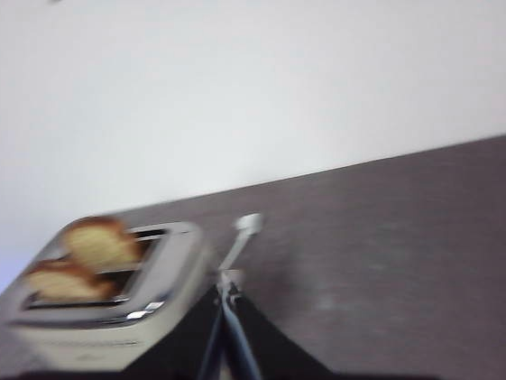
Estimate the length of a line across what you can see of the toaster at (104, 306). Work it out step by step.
Real size ≈ 23.9 cm
Edges: (23, 338), (215, 265)
Apparent size = sqrt((215 - 23)^2 + (338 - 265)^2) = 205 px
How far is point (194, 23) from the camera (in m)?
0.72
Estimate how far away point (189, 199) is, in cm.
95.6
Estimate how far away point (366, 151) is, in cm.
76.9
